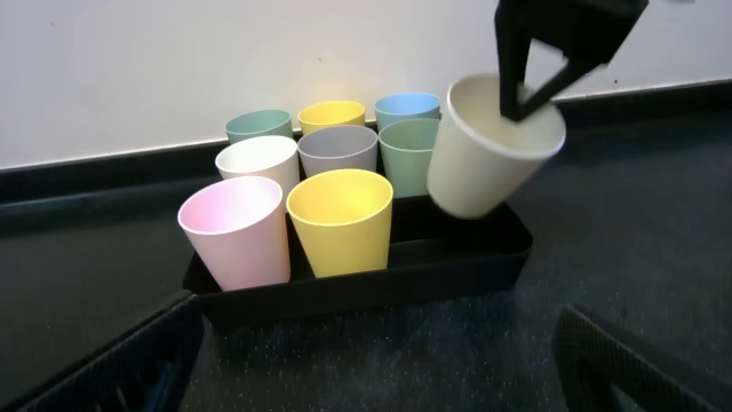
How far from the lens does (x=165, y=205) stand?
1.472ft

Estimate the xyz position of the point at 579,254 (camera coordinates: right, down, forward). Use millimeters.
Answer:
(188, 40, 313)

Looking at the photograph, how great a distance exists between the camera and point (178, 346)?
0.087 meters

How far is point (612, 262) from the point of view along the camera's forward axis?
301 mm

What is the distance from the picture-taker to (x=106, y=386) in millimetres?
64

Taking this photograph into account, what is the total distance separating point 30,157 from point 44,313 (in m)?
0.265

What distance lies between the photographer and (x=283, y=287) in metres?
0.257

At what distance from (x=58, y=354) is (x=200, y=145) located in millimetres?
265

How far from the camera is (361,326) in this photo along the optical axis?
0.893 feet

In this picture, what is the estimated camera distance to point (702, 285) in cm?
27.3

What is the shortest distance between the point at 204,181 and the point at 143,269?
15.5 cm

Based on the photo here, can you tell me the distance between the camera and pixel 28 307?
0.323 meters

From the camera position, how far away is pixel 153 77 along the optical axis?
43.6cm

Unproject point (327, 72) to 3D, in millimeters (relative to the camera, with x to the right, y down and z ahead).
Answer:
(-37, -165, 455)

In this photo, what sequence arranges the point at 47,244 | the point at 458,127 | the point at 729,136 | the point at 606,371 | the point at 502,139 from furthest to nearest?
the point at 729,136, the point at 47,244, the point at 502,139, the point at 458,127, the point at 606,371

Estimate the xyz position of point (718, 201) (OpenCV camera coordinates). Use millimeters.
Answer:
(347, -5, 354)

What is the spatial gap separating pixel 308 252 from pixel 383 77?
0.944 feet

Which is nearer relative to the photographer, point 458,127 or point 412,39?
point 458,127

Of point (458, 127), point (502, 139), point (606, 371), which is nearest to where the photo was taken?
point (606, 371)

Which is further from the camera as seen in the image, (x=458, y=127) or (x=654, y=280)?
(x=654, y=280)

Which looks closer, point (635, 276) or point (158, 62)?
point (635, 276)

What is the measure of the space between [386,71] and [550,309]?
0.328 metres

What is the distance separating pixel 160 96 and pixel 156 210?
0.138 m
